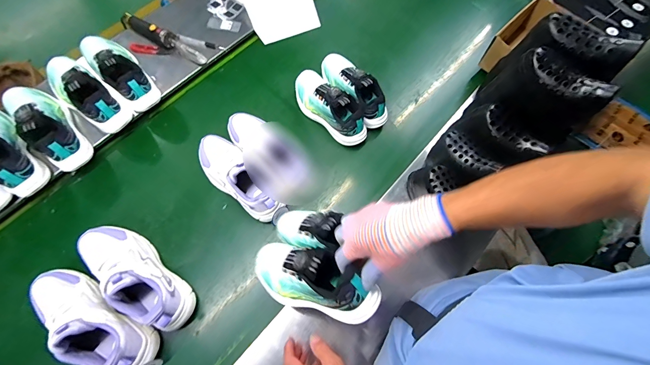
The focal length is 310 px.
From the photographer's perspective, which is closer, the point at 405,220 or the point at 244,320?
the point at 405,220

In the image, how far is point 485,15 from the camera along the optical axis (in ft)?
3.13

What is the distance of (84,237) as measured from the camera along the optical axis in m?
0.60

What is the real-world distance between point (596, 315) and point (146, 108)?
0.84 m

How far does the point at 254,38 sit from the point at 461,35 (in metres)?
0.61

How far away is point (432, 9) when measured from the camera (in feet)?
3.16

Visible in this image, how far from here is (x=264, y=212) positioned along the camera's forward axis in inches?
25.75

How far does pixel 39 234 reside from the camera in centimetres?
72.4

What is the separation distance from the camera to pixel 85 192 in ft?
2.36

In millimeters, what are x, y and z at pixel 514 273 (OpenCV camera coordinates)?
(222, 107, 360)

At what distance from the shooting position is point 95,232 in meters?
0.61

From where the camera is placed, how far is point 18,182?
2.030 feet

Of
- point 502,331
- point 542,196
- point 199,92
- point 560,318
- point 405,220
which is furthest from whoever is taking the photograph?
point 199,92

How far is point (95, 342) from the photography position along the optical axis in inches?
21.97

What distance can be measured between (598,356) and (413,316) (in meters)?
0.27

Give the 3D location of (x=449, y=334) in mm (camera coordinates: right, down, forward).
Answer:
(139, 170, 343)

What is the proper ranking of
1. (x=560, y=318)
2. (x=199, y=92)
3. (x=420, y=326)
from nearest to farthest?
1. (x=560, y=318)
2. (x=420, y=326)
3. (x=199, y=92)

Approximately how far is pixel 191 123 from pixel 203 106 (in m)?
0.06

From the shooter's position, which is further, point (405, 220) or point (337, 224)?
point (337, 224)

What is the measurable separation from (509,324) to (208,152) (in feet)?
2.06

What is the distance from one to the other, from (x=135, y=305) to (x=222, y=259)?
170 millimetres

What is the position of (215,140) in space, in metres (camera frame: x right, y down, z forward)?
(-0.249, -0.095, 0.700)

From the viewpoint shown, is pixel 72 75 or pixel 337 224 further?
pixel 72 75
